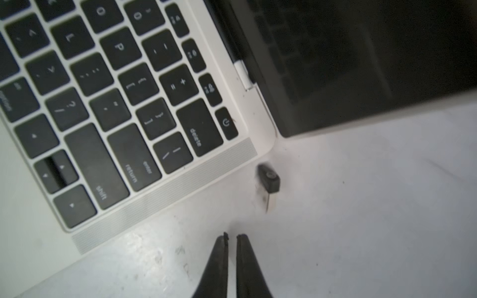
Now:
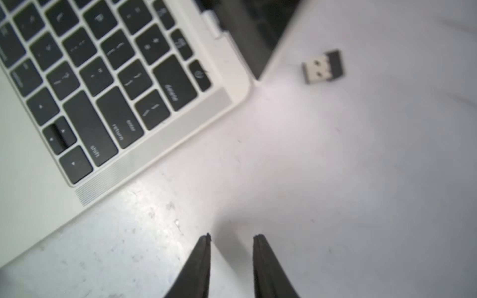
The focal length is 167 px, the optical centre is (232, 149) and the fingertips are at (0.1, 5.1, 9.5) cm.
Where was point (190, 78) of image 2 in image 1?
[217, 125]
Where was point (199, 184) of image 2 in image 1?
[213, 229]
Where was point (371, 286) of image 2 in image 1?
out of view
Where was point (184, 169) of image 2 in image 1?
[200, 214]
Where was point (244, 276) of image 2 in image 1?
out of view
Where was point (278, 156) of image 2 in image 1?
[292, 206]
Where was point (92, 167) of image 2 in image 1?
[95, 211]
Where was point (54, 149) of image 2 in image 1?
[47, 187]
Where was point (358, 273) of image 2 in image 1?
out of view
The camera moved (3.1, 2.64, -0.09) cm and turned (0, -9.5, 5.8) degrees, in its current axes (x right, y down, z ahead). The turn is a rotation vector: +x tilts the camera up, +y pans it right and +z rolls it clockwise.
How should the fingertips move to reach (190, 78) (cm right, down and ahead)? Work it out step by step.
In image 1: (217, 125)
Lens distortion: small
With the camera's turn undone = (217, 125) rotated by (0, 9.5, -5.8) degrees = (242, 125)
Shift in x = 242 − 190 = 52 px
Pixels from centre = 242 − 232 = 10 px
Depth = (focal length × move right − pixels from centre × move ahead) ÷ shift = (167 × 3.1 − 10 × (-0.09)) ÷ 52 = (517.7 − (-0.9)) ÷ 52 = 518.6 ÷ 52 = 10.0 cm
Right of the camera ≈ -2.5 cm
Down from the camera ≈ -3.9 cm
Offset = (right, down, depth) − fingertips = (-2.5, -3.9, 10.0) − (0.1, 5.1, 9.5) = (-2.6, -9.0, 0.5) cm
Between the fingers? no
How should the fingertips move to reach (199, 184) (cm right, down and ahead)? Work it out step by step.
In image 1: (213, 229)
Lens distortion: small
With the camera's turn undone = (213, 229) rotated by (0, 9.5, -5.8) degrees = (249, 229)
Shift in x = 249 − 199 = 50 px
Pixels from centre = 249 − 232 = 17 px
Depth = (focal length × move right − pixels from centre × move ahead) ÷ shift = (167 × 3.1 − 17 × (-0.09)) ÷ 50 = (517.7 − (-1.53)) ÷ 50 = 519.23 ÷ 50 = 10.4 cm
Right of the camera = (x − centre x) × depth ÷ focal length = (199 − 232) × 10.4 ÷ 167 = -2.1 cm
Down from the camera = (y − centre y) × depth ÷ focal length = (184 − 149) × 10.4 ÷ 167 = 2.2 cm
Offset = (right, down, depth) − fingertips = (-2.1, 2.2, 10.4) − (0.1, 5.1, 9.5) = (-2.2, -2.9, 0.9) cm
Between the fingers? no
